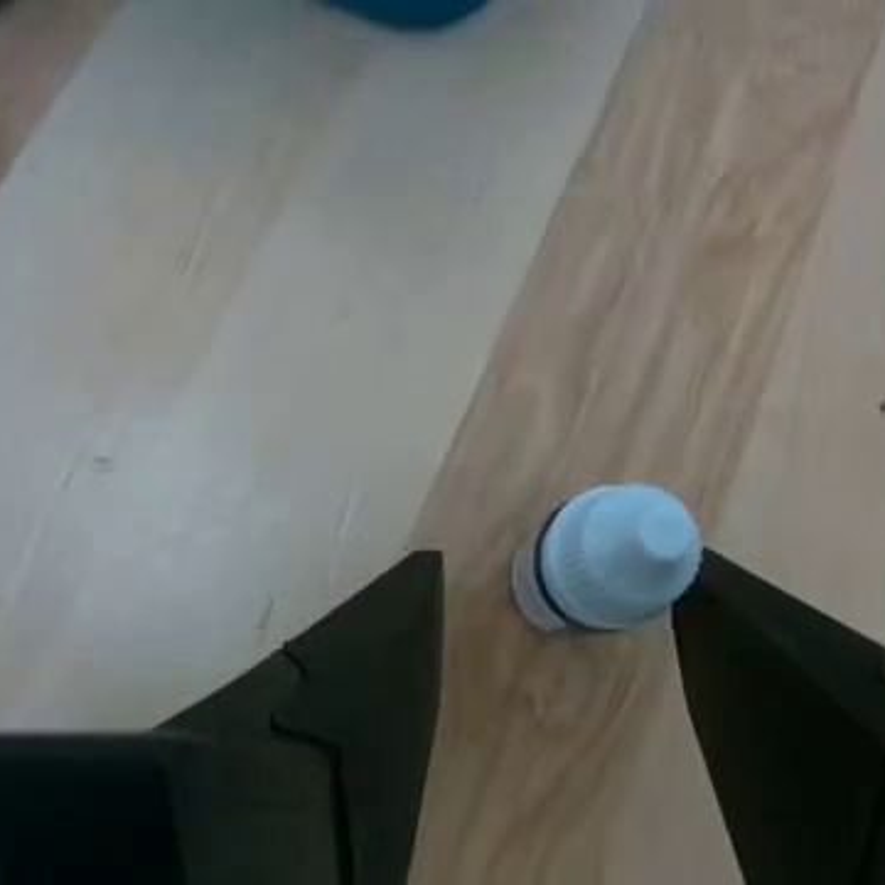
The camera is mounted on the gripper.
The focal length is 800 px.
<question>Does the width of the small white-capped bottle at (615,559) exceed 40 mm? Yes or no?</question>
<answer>no</answer>
